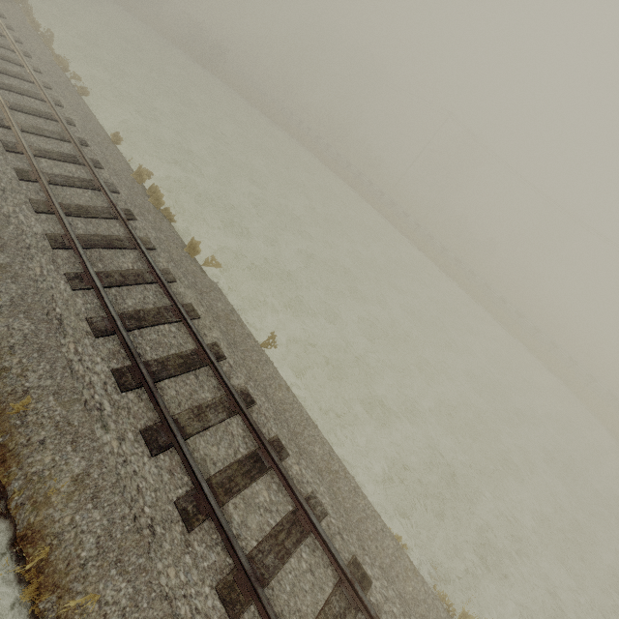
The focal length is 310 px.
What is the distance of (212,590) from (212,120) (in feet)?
98.0

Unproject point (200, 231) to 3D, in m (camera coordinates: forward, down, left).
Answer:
(13.78, -3.47, 4.84)

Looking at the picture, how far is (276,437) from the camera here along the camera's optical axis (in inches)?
281

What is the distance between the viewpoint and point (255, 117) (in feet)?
114

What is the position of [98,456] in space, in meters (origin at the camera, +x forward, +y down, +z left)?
(5.30, 2.51, 3.62)

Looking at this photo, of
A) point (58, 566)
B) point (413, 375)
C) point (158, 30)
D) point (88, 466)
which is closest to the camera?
point (58, 566)

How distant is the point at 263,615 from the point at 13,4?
97.7ft

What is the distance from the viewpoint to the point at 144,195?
37.2 ft

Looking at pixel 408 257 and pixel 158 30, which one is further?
pixel 158 30

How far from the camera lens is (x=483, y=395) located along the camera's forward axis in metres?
17.1

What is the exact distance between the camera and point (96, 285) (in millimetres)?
7301

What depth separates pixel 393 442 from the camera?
1095 centimetres

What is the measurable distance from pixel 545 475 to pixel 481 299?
18121 mm

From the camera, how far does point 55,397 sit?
554cm

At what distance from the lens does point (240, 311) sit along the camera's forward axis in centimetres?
1151

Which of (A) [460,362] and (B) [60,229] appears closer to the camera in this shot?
(B) [60,229]

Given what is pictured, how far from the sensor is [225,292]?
1174 centimetres

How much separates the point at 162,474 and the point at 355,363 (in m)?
8.94

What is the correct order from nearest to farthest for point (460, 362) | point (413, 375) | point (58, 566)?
point (58, 566) < point (413, 375) < point (460, 362)

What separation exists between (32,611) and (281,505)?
150 inches

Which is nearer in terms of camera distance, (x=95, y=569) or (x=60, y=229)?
(x=95, y=569)

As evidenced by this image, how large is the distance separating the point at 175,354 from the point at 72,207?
5484 millimetres
